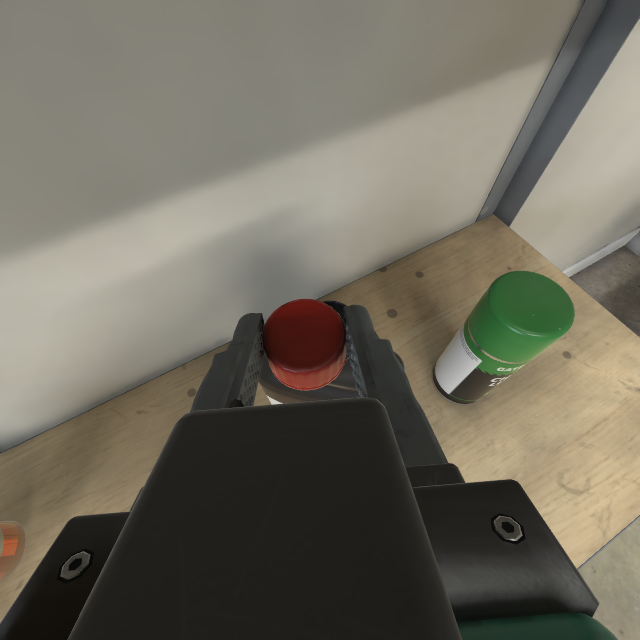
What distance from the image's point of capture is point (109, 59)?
18.2 centimetres

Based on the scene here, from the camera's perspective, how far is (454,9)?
0.258 metres

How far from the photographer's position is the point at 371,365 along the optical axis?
114mm

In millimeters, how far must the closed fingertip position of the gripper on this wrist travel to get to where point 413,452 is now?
99

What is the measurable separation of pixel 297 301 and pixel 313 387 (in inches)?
1.63

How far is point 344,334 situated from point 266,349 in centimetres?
3.5

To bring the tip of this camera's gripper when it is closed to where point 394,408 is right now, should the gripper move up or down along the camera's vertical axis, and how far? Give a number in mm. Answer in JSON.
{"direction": "down", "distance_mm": 23}

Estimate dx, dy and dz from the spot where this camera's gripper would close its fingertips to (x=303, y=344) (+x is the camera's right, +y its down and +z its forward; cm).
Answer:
(0.0, 0.9, -2.0)

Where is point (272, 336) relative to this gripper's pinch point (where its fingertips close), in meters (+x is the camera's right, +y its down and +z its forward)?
(-0.014, 0.005, -0.017)

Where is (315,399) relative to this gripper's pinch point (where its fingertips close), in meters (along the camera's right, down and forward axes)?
(0.004, 0.057, 0.079)

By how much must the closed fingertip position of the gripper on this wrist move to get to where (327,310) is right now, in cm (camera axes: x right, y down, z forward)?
(1.1, -0.7, -1.2)

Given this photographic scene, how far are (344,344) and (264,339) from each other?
0.036 metres

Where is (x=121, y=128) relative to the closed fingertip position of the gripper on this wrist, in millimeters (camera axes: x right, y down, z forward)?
(-116, -121, 40)

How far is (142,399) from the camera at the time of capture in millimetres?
411

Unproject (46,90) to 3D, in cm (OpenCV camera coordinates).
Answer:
(-14.6, -12.3, 17.9)

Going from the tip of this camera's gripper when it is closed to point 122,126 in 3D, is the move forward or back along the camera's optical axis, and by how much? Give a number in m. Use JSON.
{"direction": "forward", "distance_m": 0.040}

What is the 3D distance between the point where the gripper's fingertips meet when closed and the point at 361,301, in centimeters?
31.2

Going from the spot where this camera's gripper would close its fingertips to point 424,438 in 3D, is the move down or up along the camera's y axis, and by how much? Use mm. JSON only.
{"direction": "down", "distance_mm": 27}

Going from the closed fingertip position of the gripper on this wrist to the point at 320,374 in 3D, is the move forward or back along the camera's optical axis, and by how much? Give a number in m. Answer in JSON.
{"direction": "back", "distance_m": 0.021}

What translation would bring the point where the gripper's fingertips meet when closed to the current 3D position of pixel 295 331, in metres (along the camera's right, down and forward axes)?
(-0.003, 0.003, -0.017)
